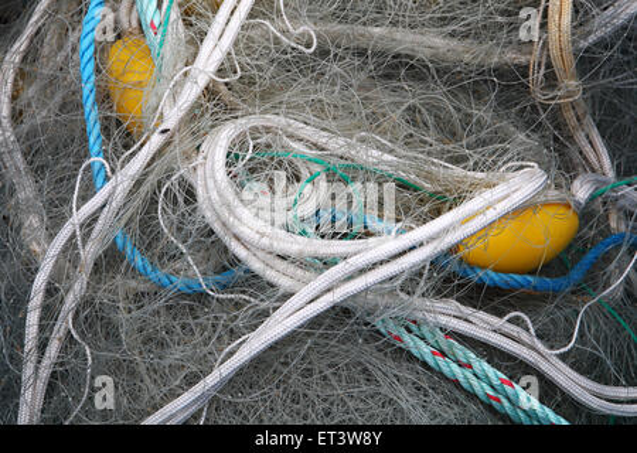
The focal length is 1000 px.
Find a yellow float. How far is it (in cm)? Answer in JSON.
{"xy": [523, 239], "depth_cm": 106.2}
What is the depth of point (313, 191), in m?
1.073
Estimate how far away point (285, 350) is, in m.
1.073
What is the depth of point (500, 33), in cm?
115.2
